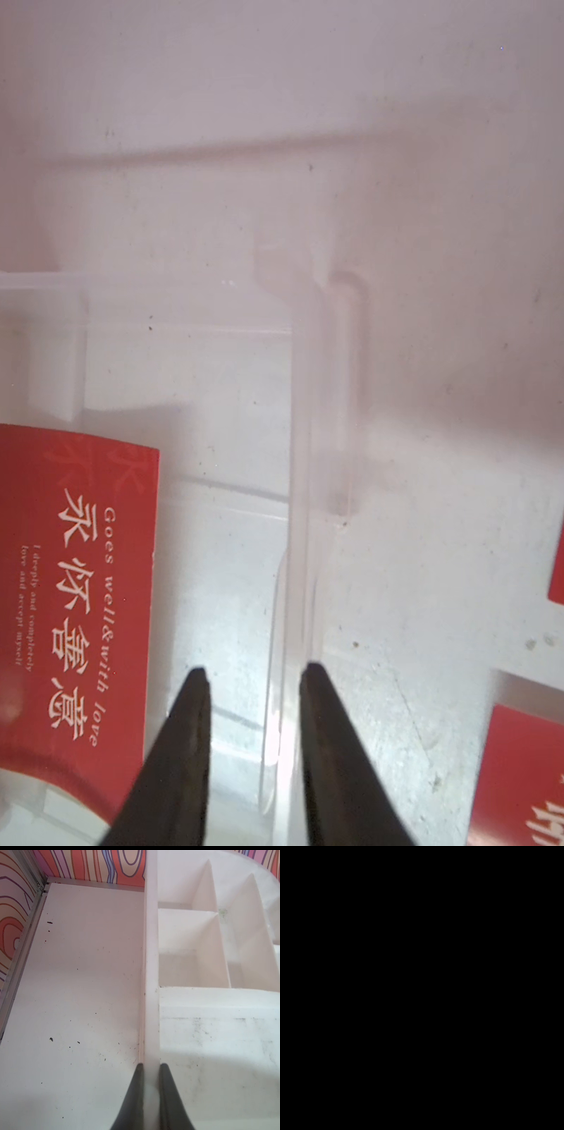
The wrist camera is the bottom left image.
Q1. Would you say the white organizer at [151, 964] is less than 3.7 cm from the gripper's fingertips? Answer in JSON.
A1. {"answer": false}

